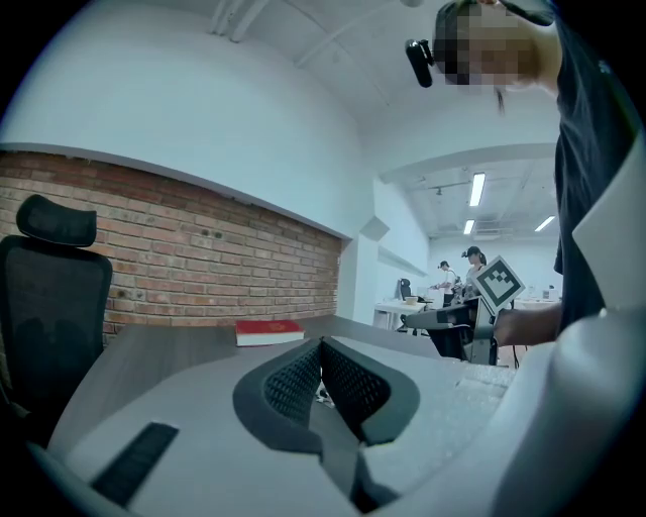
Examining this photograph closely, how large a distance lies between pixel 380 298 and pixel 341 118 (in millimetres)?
2463

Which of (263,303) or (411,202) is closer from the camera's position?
(263,303)

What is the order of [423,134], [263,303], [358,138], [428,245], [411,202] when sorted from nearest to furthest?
[263,303], [423,134], [358,138], [411,202], [428,245]

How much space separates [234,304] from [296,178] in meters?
0.900

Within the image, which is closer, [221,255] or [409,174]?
[221,255]

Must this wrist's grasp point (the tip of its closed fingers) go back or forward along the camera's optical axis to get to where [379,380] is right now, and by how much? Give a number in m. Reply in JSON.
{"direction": "back", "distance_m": 0.051}

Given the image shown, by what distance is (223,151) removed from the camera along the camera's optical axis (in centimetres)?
62.5

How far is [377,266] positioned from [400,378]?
66.49 inches

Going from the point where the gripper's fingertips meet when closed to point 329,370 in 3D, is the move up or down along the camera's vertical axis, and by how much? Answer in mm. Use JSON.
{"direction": "down", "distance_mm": 24}

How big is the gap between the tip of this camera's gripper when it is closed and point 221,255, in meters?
0.867

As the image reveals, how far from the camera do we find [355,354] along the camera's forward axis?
8.2 cm

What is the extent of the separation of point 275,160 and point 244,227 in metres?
0.470

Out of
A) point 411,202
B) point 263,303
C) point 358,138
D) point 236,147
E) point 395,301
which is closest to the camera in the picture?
point 236,147

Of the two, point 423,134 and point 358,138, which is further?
point 358,138

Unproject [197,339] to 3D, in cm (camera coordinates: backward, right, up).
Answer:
(-44.6, -47.1, -30.5)

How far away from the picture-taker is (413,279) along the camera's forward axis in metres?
3.651

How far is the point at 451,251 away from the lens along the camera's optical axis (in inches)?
165.77

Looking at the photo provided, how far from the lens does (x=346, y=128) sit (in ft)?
4.764

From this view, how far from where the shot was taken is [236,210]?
2.701 ft

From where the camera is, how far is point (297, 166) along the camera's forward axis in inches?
38.09

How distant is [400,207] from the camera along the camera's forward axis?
8.511 feet

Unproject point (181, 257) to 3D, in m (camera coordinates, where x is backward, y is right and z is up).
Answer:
(-0.613, -0.709, 0.009)

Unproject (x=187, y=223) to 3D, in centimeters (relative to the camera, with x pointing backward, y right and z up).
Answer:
(-63.2, -69.6, 18.8)

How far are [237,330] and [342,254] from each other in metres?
1.158

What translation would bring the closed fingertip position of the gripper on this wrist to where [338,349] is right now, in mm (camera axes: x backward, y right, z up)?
(20, 3, -5)

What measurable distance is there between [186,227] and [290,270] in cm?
70.3

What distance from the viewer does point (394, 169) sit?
1.323 m
